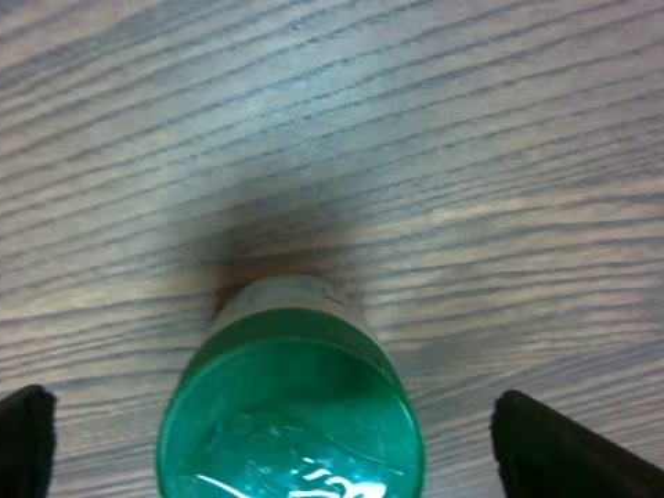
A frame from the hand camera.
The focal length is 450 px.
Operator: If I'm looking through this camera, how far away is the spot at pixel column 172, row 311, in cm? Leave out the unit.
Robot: 18.2
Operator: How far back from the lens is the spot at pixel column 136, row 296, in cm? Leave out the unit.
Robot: 17.9
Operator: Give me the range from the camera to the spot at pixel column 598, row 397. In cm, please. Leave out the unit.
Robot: 20.4
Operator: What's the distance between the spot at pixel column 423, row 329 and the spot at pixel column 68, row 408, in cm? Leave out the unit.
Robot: 15.6
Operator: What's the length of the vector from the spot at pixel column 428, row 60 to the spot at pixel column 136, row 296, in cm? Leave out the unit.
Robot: 15.1
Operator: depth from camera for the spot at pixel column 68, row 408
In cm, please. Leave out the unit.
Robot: 18.2
